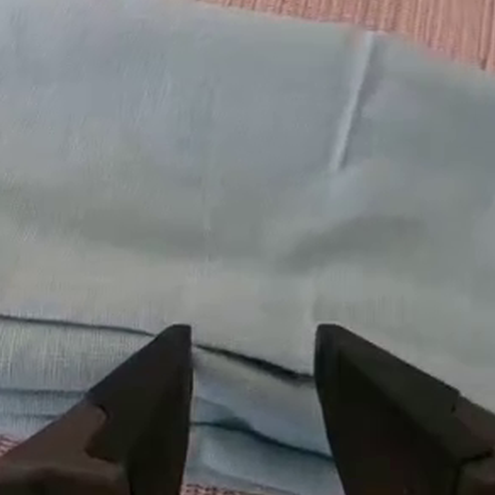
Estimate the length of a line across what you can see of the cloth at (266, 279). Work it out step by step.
Physical span ≈ 12.3 cm
Edge pixels: (227, 484), (316, 24)
Apparent span = √((316 − 227)² + (484 − 24)²) = 469 px
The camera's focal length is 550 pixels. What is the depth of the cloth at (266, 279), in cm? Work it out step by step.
Distance = focal length × physical span ÷ apparent span = 550 × 12.3 ÷ 469 = 14.4 cm
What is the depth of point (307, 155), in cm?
15.1
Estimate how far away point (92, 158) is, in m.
0.148
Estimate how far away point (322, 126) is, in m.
0.151
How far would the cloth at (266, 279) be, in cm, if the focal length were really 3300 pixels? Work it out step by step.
Distance = focal length × physical span ÷ apparent span = 3300 × 12.3 ÷ 469 = 86.5 cm
